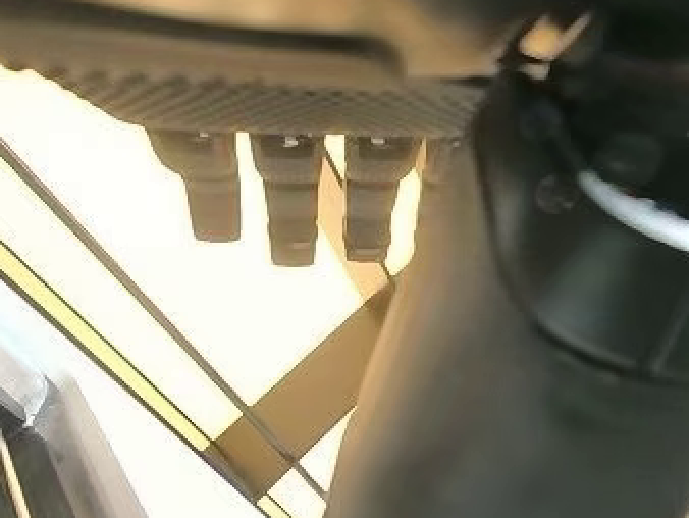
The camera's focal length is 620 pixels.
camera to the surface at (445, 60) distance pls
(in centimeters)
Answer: 6.5 centimeters.
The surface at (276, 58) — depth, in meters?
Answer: 0.067 meters.
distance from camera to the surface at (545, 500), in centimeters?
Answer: 6.0 centimeters.
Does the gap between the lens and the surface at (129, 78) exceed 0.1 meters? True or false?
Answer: False.
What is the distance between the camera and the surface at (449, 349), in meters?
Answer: 0.060 meters.
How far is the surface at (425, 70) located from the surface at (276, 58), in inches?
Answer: 0.6 inches.
